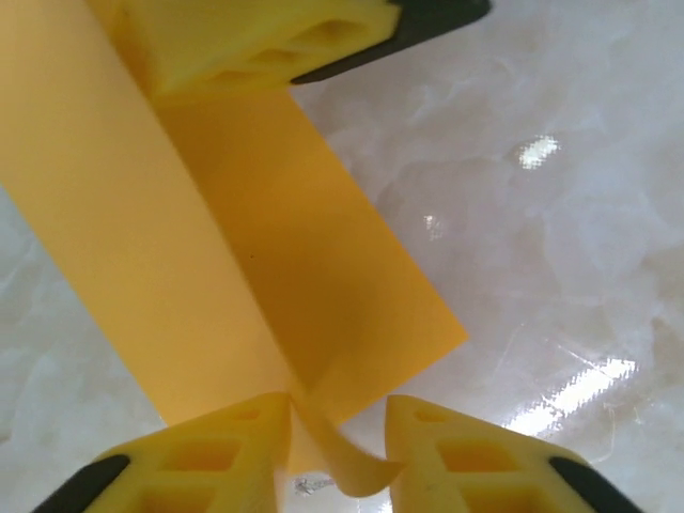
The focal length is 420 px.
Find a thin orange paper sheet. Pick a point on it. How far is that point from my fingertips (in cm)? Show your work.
Where the fingertips would meet: pixel (338, 413), depth ≈ 9.4 cm
Thin orange paper sheet: pixel (333, 298), depth ≈ 12.9 cm
Ahead = object depth - fingertip depth = 12.9 - 9.4 = 3.5 cm
Right of the fingertips ≈ -0.1 cm
Down from the fingertips ≈ -2.2 cm
Distance = sqrt(ahead^2 + right^2 + down^2) = sqrt(3.5^2 + (-0.1)^2 + (-2.2)^2) = 4.1 cm
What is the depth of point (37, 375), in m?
0.141
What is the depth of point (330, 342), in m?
0.130
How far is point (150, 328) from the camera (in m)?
0.135
